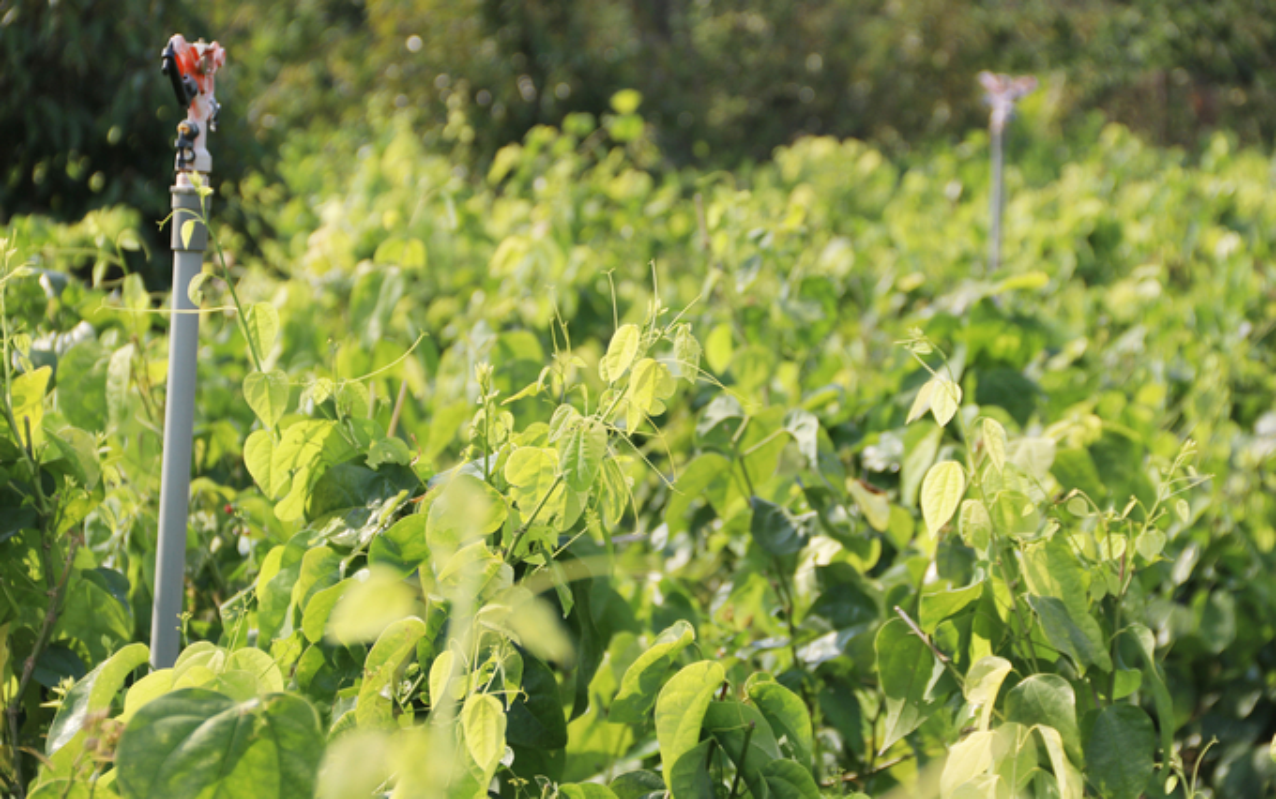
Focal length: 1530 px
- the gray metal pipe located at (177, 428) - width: 2cm
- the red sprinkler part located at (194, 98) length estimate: 11cm
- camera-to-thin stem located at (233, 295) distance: 114cm
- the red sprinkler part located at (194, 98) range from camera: 127cm
